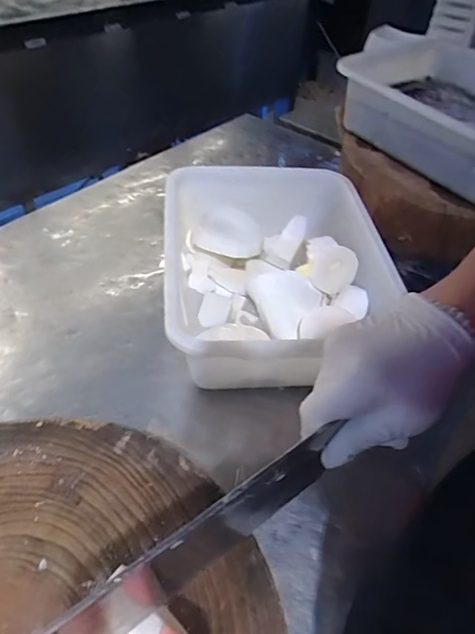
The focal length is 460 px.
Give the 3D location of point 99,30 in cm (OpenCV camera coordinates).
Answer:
(-33.8, -70.4, 113.0)

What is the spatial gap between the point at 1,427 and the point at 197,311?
1.054 ft

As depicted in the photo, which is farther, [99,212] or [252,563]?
[99,212]

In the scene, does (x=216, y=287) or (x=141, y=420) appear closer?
(x=141, y=420)

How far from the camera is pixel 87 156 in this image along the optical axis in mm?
1383

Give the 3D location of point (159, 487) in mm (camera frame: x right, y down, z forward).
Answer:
(-70, 151, 409)

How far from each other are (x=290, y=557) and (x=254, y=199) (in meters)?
0.527

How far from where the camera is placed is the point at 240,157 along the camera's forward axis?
103.5 centimetres

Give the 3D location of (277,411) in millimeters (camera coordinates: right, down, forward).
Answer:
(52, 123, 598)

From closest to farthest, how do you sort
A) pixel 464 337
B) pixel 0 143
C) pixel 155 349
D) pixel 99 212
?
pixel 464 337 → pixel 155 349 → pixel 99 212 → pixel 0 143

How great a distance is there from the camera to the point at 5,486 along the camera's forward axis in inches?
15.79

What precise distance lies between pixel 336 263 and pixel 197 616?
47.1 centimetres

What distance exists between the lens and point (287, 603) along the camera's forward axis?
1.476 feet

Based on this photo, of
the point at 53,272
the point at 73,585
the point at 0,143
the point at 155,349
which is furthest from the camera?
the point at 0,143

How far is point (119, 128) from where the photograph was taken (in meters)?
1.408

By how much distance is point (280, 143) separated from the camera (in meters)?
1.053

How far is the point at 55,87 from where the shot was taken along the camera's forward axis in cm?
117.5

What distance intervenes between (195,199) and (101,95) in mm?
806

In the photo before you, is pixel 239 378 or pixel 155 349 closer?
pixel 239 378

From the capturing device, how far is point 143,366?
639 mm

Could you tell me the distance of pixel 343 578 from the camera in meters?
0.467

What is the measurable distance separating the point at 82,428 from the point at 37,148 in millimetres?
1149

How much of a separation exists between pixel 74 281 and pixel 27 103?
2.358 ft
